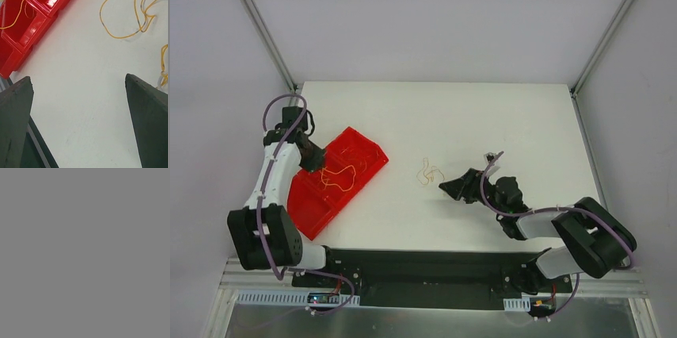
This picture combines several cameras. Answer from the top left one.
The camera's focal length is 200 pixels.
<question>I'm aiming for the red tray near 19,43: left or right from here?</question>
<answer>Left, no doubt.</answer>
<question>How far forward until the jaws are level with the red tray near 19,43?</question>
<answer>Approx. 0.23 m.</answer>
